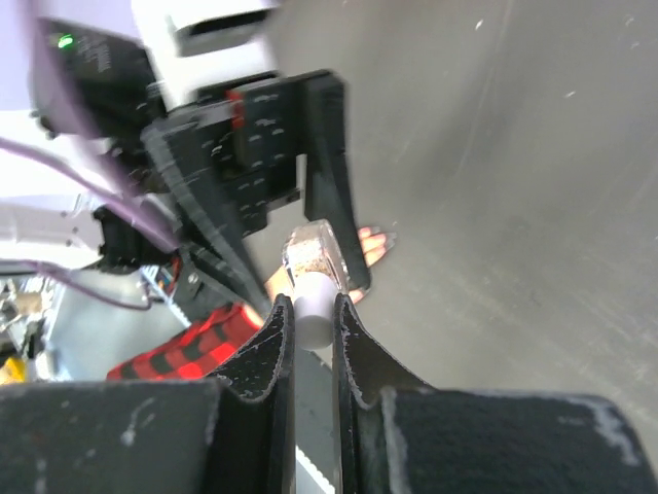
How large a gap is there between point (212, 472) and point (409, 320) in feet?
1.377

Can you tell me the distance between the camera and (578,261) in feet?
1.142

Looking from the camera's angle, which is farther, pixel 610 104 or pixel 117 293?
pixel 117 293

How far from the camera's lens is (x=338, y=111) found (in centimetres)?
22.9

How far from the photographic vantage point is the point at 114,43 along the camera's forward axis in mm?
234

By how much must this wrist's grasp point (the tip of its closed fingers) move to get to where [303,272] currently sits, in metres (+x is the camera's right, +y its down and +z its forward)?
(-0.006, -0.011, 0.015)

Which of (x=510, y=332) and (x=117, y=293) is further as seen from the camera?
(x=117, y=293)

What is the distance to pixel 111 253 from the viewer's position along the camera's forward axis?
527 millimetres

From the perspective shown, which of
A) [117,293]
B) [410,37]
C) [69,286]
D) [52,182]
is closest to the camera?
[52,182]

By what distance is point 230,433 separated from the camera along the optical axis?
0.106 feet

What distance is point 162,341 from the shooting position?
0.668 m

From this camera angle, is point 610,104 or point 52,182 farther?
point 610,104

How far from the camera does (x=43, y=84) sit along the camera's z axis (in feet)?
0.714

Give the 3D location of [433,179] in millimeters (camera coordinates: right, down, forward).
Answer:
(108, -73, 418)

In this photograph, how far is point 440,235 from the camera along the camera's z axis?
0.415 metres

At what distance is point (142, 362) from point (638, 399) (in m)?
0.599

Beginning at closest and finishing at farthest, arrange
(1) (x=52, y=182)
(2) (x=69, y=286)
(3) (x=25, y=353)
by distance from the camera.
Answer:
(1) (x=52, y=182)
(2) (x=69, y=286)
(3) (x=25, y=353)

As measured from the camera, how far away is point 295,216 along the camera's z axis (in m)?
0.514

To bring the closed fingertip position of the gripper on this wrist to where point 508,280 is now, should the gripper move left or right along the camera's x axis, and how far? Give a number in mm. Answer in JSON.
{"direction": "right", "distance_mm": 173}

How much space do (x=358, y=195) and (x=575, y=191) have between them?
0.217 meters

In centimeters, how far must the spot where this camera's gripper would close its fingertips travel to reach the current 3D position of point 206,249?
10.7

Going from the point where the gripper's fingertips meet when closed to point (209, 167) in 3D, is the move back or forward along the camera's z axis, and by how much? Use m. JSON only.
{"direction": "forward", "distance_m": 0.048}

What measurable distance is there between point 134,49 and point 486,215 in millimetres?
321

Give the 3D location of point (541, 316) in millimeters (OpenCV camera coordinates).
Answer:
(193, 60, 364)

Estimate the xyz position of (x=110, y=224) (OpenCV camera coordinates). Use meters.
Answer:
(-0.296, -0.035, 0.542)

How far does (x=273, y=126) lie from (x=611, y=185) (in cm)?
28.9

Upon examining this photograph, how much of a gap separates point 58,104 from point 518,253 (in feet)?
1.220
